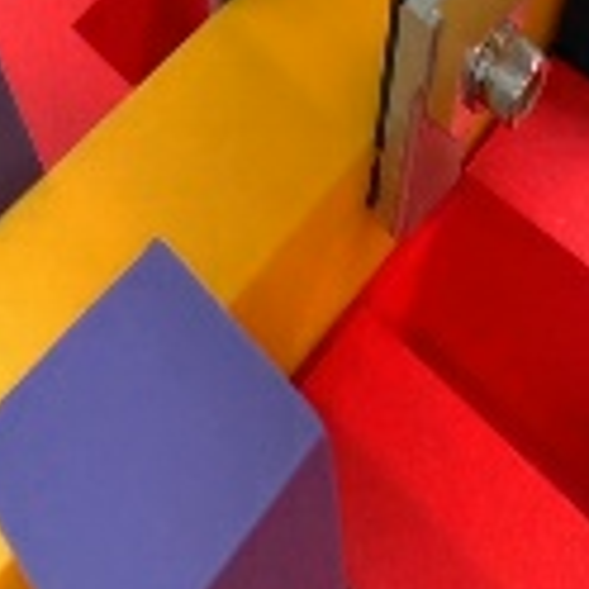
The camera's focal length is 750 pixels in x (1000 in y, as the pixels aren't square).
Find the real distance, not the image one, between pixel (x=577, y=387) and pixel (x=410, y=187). 0.069m
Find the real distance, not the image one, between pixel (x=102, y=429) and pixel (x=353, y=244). 0.065m
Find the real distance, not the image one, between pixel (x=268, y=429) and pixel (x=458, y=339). 0.122m
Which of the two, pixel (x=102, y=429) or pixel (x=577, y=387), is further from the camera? Pixel (x=577, y=387)
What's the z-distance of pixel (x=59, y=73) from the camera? 0.187m
